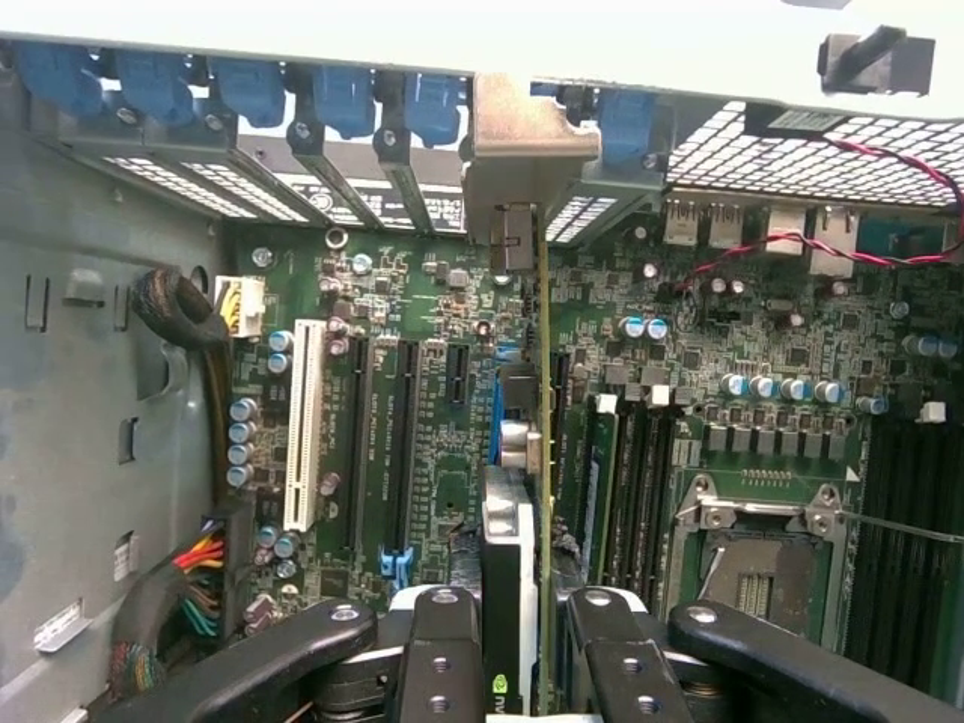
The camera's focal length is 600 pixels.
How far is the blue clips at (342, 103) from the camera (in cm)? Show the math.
True size ≈ 1.2 cm
Edge pixels: (315, 103), (372, 103)
Size in the image = 372 - 315 = 57 px
Distance from the camera = focal length · true size / size in the image = 600 · 1.2 / 57 = 12.6 cm
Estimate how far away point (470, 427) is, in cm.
25.2
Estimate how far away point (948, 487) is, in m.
0.254
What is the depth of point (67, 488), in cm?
16.4
